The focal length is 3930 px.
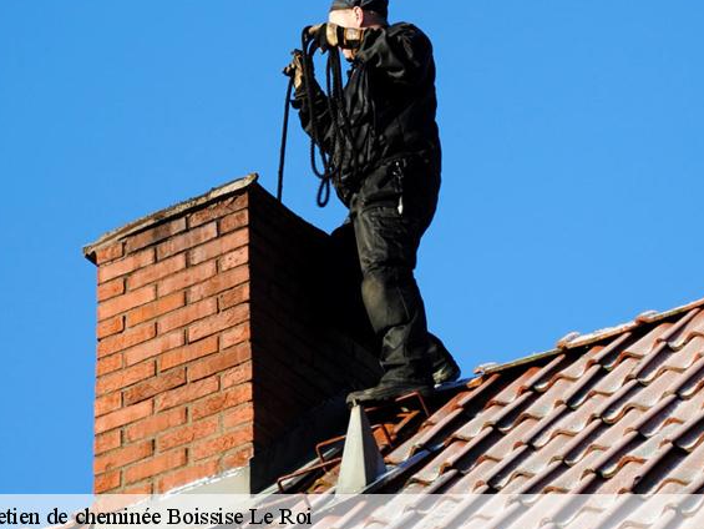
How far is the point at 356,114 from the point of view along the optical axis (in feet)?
59.8

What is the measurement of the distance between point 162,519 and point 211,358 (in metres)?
1.06

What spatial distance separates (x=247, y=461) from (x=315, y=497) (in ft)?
2.95

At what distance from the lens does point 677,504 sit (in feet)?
42.2

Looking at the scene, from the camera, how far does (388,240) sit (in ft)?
58.0

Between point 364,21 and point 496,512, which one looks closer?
point 496,512

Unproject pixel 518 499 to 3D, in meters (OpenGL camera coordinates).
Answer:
(0.60, -0.84, -14.06)

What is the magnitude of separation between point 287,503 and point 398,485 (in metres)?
0.70

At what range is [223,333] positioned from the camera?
17.5 m

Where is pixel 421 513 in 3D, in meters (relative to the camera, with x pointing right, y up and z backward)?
(0.26, -0.92, -14.61)

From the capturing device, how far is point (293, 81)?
63.3 ft

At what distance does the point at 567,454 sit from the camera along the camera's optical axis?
14626 millimetres

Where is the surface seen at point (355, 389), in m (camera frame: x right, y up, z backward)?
(0.02, -0.59, -18.53)

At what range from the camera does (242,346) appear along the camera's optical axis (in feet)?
56.7

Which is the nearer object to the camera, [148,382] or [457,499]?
[457,499]

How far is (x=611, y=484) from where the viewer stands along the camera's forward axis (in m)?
13.7

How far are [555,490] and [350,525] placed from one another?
3.69 feet

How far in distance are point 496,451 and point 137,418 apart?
9.11 ft

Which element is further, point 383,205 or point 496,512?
point 383,205

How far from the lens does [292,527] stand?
15327mm

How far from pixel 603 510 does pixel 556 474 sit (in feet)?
3.56
